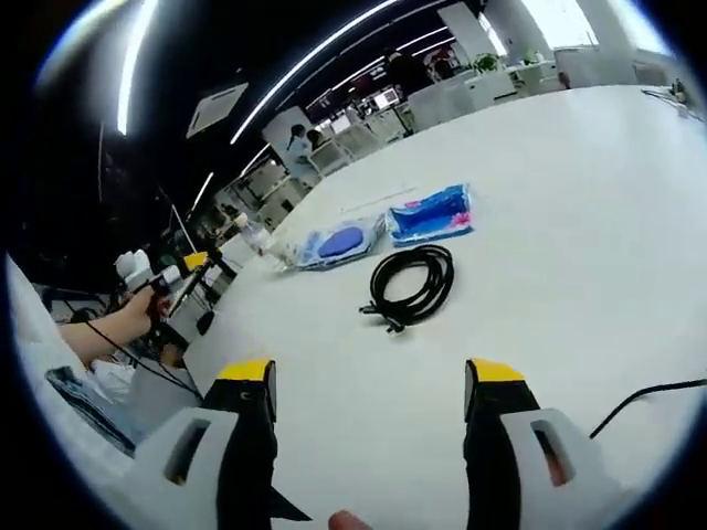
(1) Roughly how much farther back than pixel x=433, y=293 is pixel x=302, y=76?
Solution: about 3800 millimetres
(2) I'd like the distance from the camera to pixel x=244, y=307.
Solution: about 544 millimetres
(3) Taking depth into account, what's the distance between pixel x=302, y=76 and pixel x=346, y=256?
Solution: about 5735 millimetres
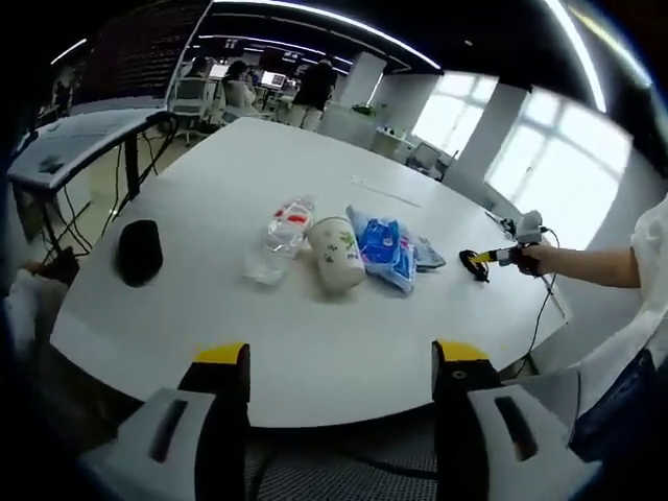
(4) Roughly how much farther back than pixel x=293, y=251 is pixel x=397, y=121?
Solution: about 4459 millimetres
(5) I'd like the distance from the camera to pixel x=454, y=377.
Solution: about 71 millimetres
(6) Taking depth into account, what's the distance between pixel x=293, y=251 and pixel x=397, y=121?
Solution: about 5665 millimetres
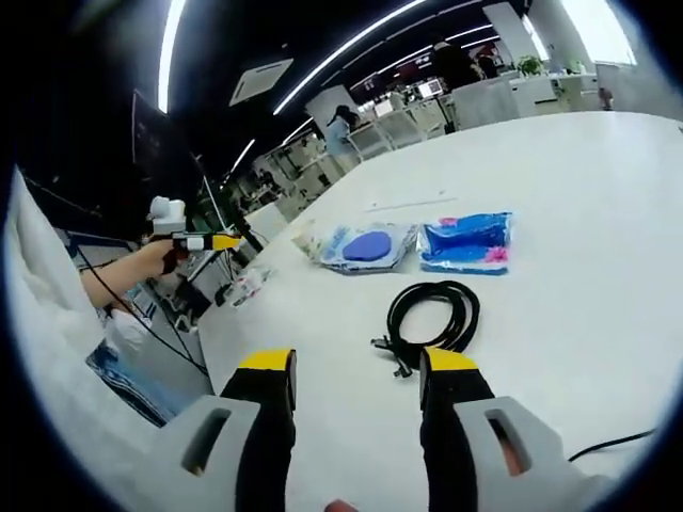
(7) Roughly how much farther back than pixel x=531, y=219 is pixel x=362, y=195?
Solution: about 484 millimetres
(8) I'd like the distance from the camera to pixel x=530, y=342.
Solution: about 145 millimetres
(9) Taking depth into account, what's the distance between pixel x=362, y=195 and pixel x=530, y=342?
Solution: about 660 millimetres
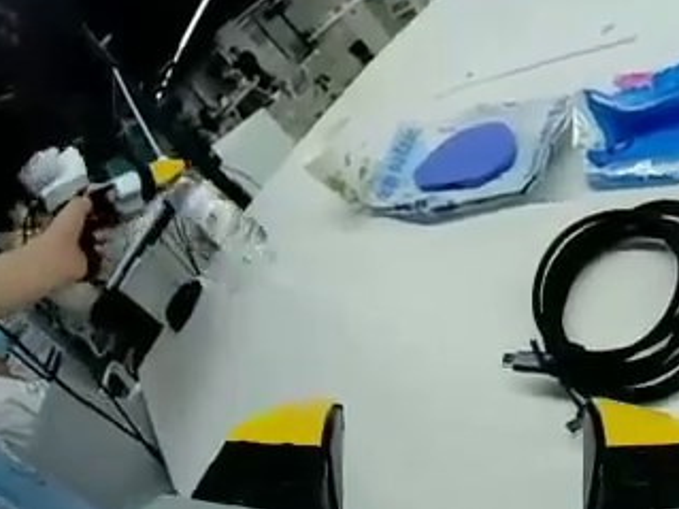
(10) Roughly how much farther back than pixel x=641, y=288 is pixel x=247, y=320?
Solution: about 349 millimetres
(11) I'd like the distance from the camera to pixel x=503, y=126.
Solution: about 355 millimetres
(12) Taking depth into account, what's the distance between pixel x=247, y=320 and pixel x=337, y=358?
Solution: about 215 millimetres
